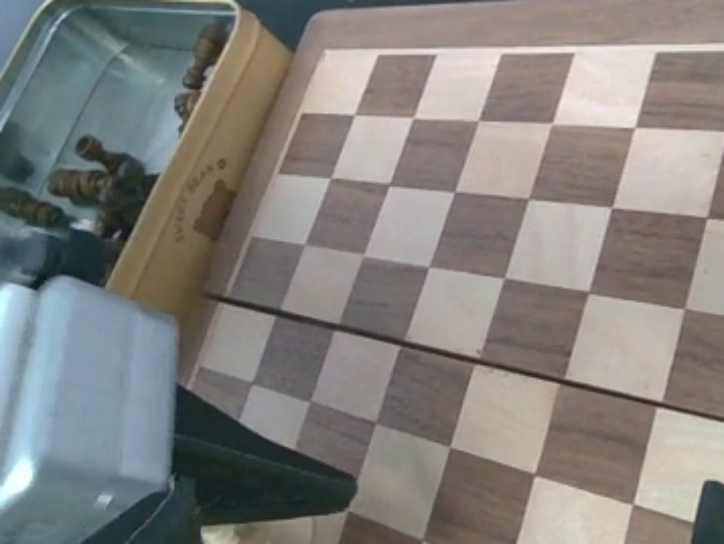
<question>Compute the depth of the point at (209, 337) in camera coordinates.</question>
<answer>around 0.333 m</answer>
<question>Work out how far the point at (597, 47) is from the camera's viewpoint.</question>
<answer>around 0.277 m</answer>
<question>which is nearer, the point at (110, 425) or the point at (47, 183)</question>
<answer>the point at (110, 425)</answer>
